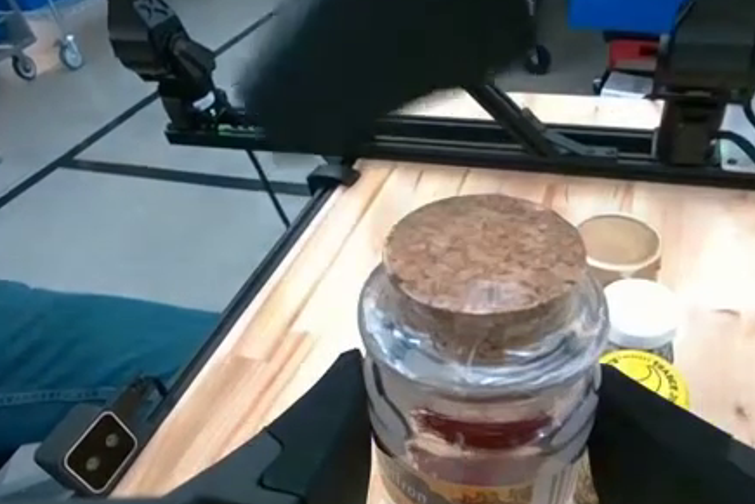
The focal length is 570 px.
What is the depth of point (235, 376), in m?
0.452
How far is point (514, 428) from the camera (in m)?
0.081
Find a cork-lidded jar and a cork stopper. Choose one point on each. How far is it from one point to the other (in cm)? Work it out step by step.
Cork-lidded jar: at (481, 298), depth ≈ 7.5 cm
Cork stopper: at (485, 259), depth ≈ 8.1 cm
Difference across the image ≈ 0.6 cm
Depth difference = 8.1 - 7.5 = 0.6 cm
Total distance = sqrt(difference across the image^2 + depth difference^2) = sqrt(0.6^2 + 0.6^2) = 0.8 cm
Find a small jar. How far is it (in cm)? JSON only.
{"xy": [643, 306], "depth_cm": 31.3}
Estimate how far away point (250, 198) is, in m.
2.011
